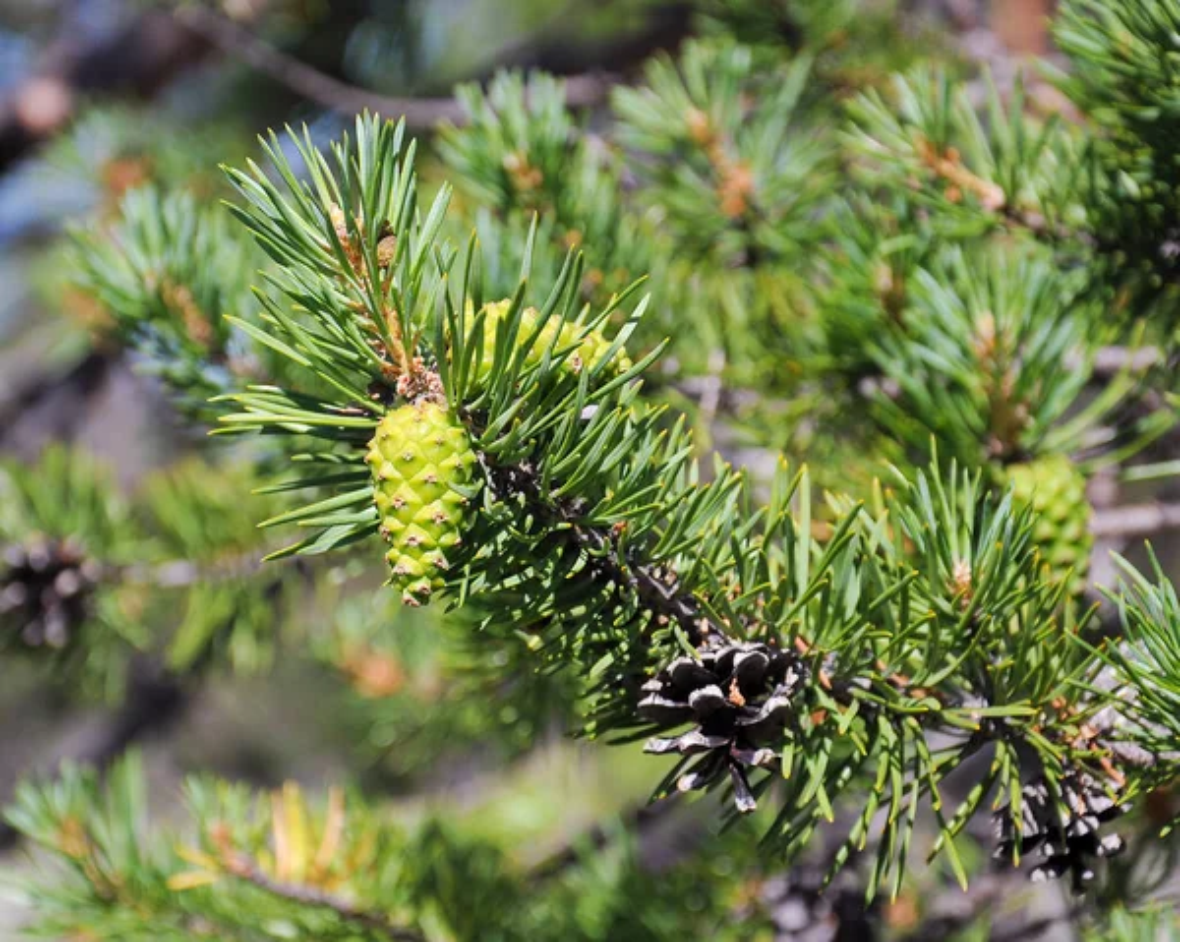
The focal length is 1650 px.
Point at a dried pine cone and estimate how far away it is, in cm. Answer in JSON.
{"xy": [724, 710], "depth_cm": 35.7}
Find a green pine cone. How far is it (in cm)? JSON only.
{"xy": [421, 492], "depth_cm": 33.1}
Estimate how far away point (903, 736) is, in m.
0.372
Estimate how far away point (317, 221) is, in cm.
34.3
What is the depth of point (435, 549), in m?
0.334
